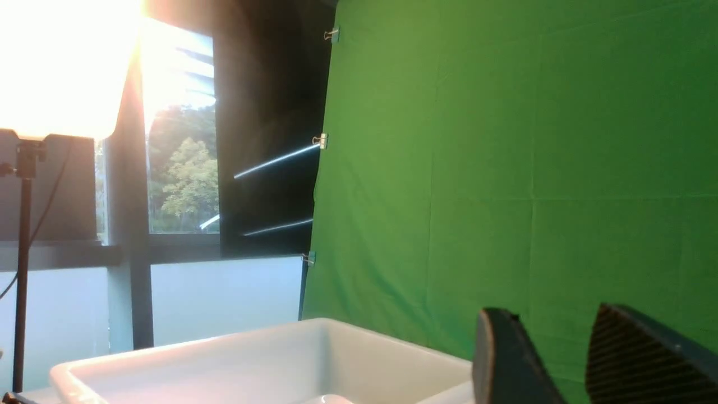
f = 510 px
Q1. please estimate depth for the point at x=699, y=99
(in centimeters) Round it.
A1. 58 cm.

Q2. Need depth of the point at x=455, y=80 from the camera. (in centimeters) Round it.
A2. 78 cm.

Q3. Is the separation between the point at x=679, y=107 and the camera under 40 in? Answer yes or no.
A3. Yes.

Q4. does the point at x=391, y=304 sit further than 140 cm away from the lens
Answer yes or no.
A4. No.

